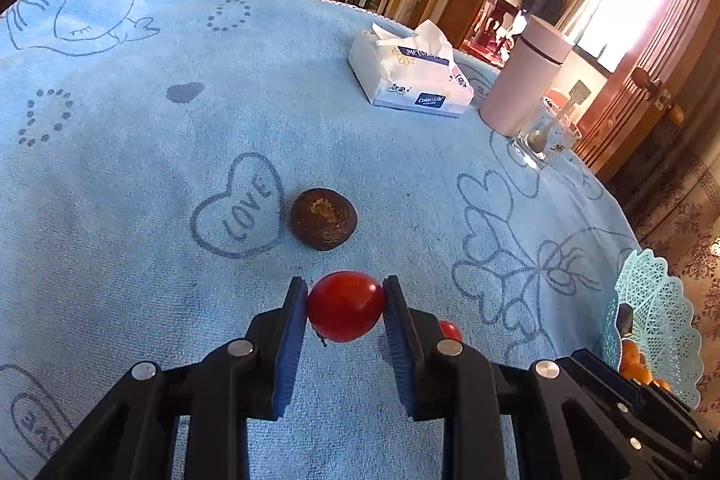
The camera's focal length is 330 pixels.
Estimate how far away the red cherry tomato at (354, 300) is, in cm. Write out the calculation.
Physical span ≈ 3.0 cm
Edges: (311, 322), (382, 287)
Apparent span = sqrt((382 - 311)^2 + (322 - 287)^2) = 79 px
Distance from the camera = focal length * physical span / apparent span = 330 * 3.0 / 79 = 12.5 cm
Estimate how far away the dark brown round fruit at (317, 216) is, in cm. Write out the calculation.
Physical span ≈ 3.9 cm
Edges: (292, 204), (351, 234)
Apparent span = sqrt((351 - 292)^2 + (234 - 204)^2) = 66 px
Distance from the camera = focal length * physical span / apparent span = 330 * 3.9 / 66 = 19.5 cm
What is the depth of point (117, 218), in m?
0.157
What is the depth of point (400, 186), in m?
0.251
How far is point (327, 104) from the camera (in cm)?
28.6
